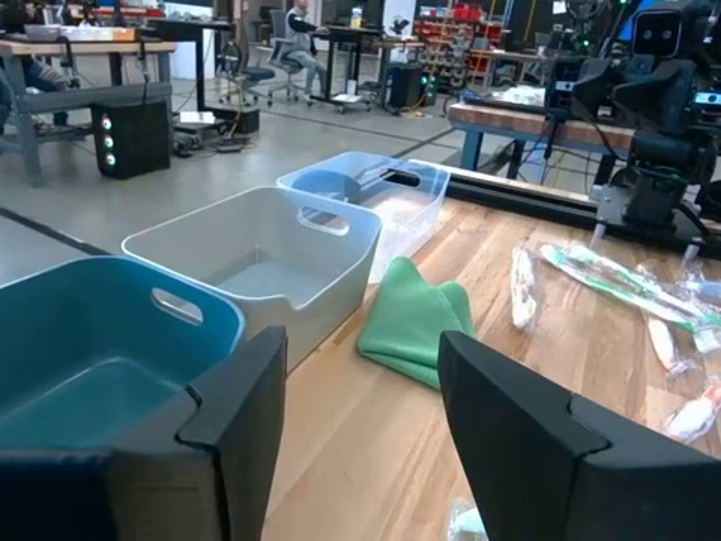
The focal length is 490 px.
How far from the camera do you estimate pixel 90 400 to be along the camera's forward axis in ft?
1.01

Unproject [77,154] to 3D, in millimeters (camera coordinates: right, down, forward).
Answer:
(-2235, -920, 3657)

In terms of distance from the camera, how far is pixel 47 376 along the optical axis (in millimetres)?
305

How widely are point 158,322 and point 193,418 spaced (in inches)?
11.02

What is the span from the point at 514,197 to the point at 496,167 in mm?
1867

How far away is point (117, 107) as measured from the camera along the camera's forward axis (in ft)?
10.36

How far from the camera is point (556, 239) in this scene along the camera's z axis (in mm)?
658

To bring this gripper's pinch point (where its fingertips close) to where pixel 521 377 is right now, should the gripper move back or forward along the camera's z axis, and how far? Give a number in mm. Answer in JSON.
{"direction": "back", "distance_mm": 28}

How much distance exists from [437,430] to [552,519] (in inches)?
10.65

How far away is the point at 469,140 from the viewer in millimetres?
1822

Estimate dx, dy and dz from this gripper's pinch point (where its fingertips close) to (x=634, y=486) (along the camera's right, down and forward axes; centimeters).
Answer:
(2.7, 0.2, -5.9)

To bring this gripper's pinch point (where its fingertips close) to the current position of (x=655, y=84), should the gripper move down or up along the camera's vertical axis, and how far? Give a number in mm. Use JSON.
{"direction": "up", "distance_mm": 196}

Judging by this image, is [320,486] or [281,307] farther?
[281,307]

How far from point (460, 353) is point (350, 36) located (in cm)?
593.5

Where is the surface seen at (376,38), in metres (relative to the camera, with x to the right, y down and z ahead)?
(0.165, -2.562, 5.398)

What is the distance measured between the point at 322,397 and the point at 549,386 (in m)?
0.28

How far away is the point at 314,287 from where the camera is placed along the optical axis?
0.47 metres

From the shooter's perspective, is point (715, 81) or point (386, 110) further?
point (386, 110)

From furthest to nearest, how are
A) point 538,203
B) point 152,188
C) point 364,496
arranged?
1. point 152,188
2. point 538,203
3. point 364,496

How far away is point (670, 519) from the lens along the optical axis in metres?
0.05

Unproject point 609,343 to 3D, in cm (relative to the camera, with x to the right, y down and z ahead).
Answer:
(21.9, 6.5, 44.7)

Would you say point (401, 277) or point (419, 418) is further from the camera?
point (401, 277)

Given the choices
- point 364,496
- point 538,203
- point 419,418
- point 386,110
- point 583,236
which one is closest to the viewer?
point 364,496

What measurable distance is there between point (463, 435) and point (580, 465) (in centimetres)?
3.5

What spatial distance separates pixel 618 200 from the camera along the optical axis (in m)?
0.75

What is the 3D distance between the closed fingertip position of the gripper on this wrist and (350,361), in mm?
274

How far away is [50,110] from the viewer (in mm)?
3044
